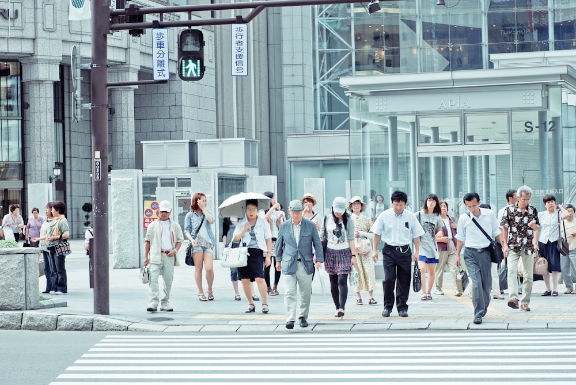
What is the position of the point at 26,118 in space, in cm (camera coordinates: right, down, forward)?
(-1395, -393, 4581)

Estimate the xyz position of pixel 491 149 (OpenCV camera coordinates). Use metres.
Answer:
(4.17, -0.88, 17.67)

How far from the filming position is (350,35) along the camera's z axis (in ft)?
157

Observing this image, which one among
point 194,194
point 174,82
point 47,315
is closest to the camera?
point 47,315

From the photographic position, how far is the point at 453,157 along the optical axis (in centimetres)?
1798

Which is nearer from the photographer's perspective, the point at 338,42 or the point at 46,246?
the point at 46,246

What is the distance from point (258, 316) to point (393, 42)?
26.5 m

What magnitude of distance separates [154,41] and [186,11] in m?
10.7

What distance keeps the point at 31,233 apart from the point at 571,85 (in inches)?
494

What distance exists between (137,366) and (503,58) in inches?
700

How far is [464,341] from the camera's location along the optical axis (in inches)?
386

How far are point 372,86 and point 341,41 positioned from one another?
102ft

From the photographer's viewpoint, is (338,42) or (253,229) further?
(338,42)

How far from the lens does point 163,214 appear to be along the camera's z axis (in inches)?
522

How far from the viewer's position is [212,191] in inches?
938

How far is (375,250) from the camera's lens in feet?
39.5

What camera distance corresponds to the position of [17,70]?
153 ft

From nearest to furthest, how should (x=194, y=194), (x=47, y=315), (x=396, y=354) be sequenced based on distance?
(x=396, y=354)
(x=47, y=315)
(x=194, y=194)

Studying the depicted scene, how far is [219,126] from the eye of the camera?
4859 centimetres

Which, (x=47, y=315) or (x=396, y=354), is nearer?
(x=396, y=354)

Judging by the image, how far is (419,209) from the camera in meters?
18.0

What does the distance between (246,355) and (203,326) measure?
2.37 metres

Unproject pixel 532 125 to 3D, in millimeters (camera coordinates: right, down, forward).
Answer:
(5006, -1380, 17609)
